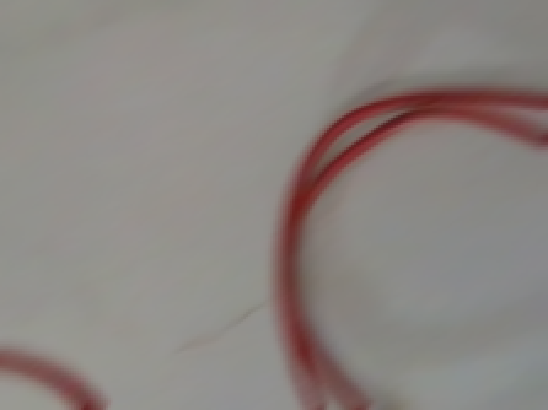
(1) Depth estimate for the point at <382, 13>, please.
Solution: 19.2 cm.
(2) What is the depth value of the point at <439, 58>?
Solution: Close to 18.7 cm.
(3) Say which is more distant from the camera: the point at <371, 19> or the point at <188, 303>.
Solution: The point at <188, 303> is further.
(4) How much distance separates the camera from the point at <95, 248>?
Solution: It's 25.2 cm away.
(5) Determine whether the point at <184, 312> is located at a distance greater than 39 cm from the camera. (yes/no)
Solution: No.
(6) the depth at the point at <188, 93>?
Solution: It's 22.3 cm away.
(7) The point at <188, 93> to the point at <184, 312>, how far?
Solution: That's roughly 6.4 cm.
